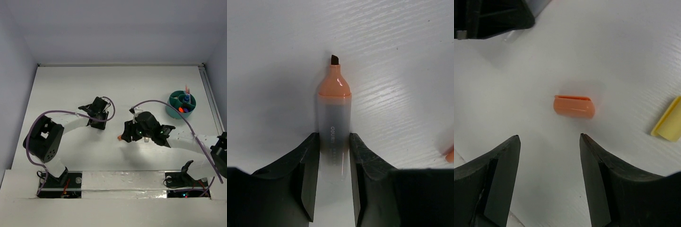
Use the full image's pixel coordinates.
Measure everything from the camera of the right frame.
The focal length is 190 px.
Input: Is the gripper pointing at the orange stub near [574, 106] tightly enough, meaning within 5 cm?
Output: yes
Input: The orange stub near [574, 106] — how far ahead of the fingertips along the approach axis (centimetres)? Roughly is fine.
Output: Around 4 cm forward.
